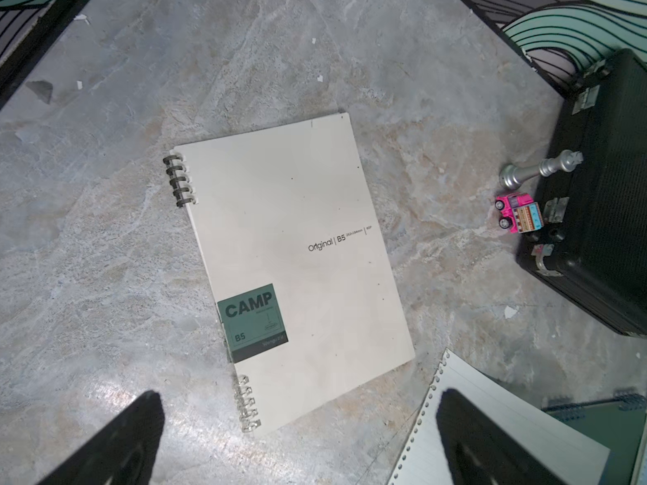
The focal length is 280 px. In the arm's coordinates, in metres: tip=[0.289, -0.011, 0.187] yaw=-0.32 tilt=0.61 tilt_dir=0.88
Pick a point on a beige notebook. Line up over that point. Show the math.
Beige notebook: at (272, 191)
Going straight down, the gripper lands at: (253, 317)
Gap right in the picture ≈ 0.018 m
Gap up in the picture ≈ 0.118 m
Picture right, in the arm's axes = (cos(yaw), sin(yaw)) = (cos(-0.32), sin(-0.32)) = (0.949, -0.315)
Picture up, in the arm's axes = (-sin(yaw), cos(yaw)) = (0.315, 0.949)
Move = gap right × picture right + gap up × picture up = 0.018 × (0.949, -0.315) + 0.118 × (0.315, 0.949) = (0.054, 0.106) m
New position = tip + move = (0.289, -0.011) + (0.054, 0.106) = (0.343, 0.095) m
Length of the move = √(0.054² + 0.106²) = 0.119 m
Lined up to begin with (within 0.02 m)? 0.119 ≥ 0.02, so no
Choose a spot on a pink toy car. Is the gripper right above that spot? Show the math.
Pink toy car: at (517, 207)
Going straight down, the gripper lands at: (253, 317)
Gap right in the picture ≈ 0.311 m
Gap up in the picture ≈ 0.114 m
Picture right, in the arm's axes = (cos(yaw), sin(yaw)) = (cos(-0.32), sin(-0.32)) = (0.949, -0.315)
Picture up, in the arm's axes = (-sin(yaw), cos(yaw)) = (0.315, 0.949)
Move = gap right × picture right + gap up × picture up = 0.311 × (0.949, -0.315) + 0.114 × (0.315, 0.949) = (0.331, 0.010) m
New position = tip + move = (0.289, -0.011) + (0.331, 0.010) = (0.620, -0.001) m
Length of the move = √(0.331² + 0.010²) = 0.331 m
Lined up (within 0.02 m)? 0.331 ≥ 0.02, so no
